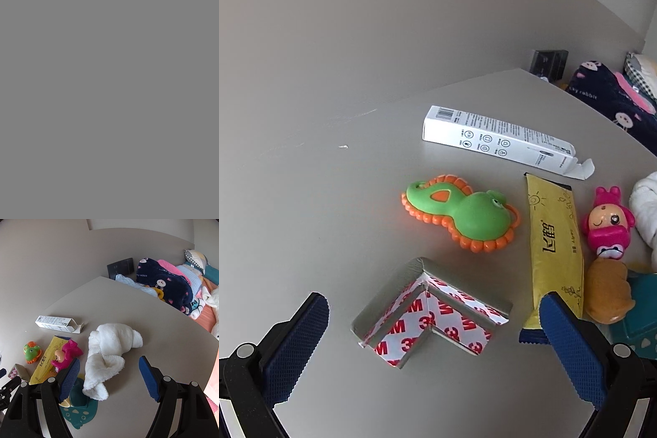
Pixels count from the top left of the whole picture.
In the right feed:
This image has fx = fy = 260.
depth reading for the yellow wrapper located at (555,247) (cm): 16.1
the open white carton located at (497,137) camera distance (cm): 21.5
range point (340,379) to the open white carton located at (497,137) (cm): 21.7
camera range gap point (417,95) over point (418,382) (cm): 17.6
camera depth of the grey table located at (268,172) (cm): 19.8
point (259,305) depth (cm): 13.1
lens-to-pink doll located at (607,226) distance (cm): 15.5
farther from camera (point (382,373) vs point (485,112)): point (485,112)
